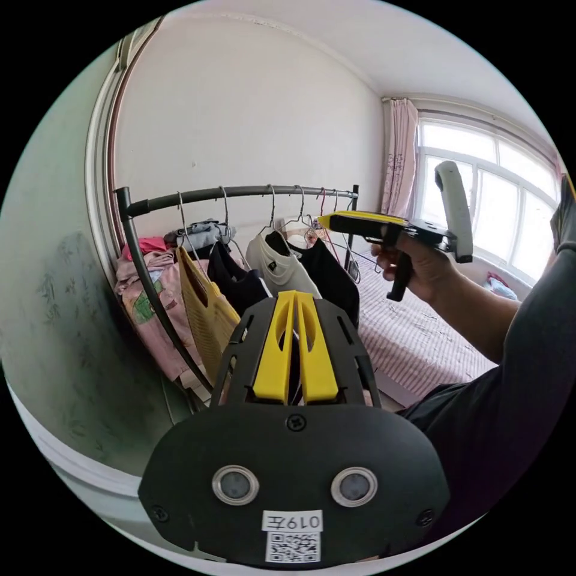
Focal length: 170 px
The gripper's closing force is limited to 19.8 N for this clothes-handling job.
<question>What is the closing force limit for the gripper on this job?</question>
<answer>The gripper's closing force is limited to 19.8 N.</answer>
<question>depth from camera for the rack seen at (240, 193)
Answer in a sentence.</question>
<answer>From the lens, the rack seen at (240, 193) is about 0.34 metres away.</answer>
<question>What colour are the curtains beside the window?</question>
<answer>The curtains are pink.</answer>
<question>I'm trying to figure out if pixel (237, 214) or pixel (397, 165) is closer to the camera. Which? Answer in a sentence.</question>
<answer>In this photo, of pixel (237, 214) and pixel (397, 165), the one closer to the camera is pixel (237, 214).</answer>
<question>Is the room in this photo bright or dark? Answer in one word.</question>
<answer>Bright</answer>
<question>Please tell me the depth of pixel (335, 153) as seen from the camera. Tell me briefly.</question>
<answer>The photo places pixel (335, 153) at a depth of 1.64 metres.</answer>
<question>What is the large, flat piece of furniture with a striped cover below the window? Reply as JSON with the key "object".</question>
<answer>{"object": "bed"}</answer>
